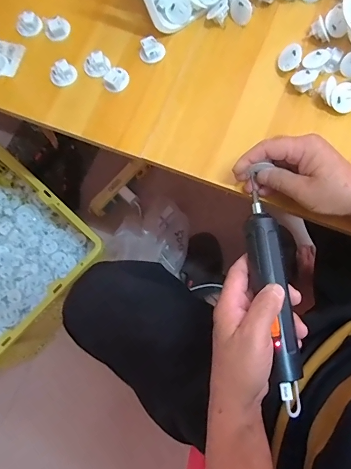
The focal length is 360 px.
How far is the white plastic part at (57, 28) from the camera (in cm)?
47.0
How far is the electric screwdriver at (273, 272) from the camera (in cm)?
36.1
